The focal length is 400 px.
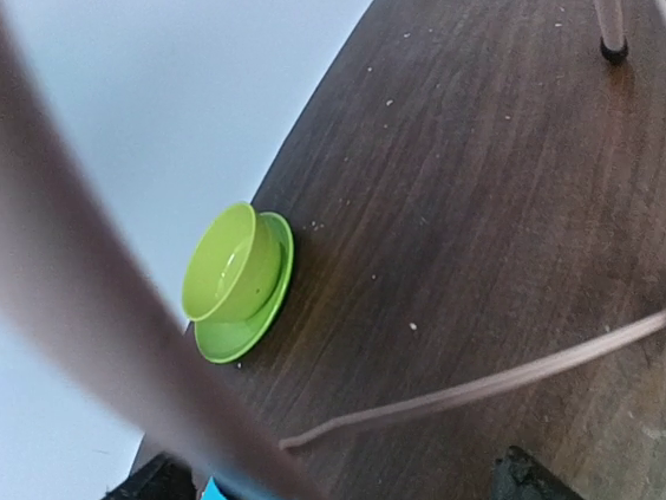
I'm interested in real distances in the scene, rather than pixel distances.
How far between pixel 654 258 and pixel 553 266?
0.184 ft

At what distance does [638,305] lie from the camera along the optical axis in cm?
14.8

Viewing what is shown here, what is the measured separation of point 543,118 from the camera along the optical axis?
231 mm

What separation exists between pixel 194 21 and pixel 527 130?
399mm

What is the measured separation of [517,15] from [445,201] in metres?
0.201

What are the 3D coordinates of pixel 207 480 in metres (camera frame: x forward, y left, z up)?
(0.302, 0.113, -0.204)

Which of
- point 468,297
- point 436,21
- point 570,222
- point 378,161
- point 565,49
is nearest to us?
point 570,222

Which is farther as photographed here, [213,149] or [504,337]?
[213,149]

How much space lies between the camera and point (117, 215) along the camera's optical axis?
1.328 feet

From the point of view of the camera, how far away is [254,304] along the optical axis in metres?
0.318

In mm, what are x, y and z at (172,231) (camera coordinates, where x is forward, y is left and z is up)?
(445, 189, 23)

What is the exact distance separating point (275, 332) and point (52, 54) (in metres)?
0.384

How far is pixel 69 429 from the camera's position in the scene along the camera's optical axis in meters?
0.390

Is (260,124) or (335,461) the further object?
(260,124)

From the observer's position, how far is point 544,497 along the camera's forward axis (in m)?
0.063

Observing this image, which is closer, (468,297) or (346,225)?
(468,297)

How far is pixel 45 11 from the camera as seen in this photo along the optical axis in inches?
12.09

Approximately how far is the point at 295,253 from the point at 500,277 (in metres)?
0.194

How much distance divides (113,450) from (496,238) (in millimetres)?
517

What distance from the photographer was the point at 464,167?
263mm

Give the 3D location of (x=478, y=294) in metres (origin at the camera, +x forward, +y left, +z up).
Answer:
(0.214, -0.083, -0.025)

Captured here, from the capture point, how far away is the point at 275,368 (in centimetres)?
30.6

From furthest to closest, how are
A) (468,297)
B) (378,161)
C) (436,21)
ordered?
(436,21) > (378,161) > (468,297)
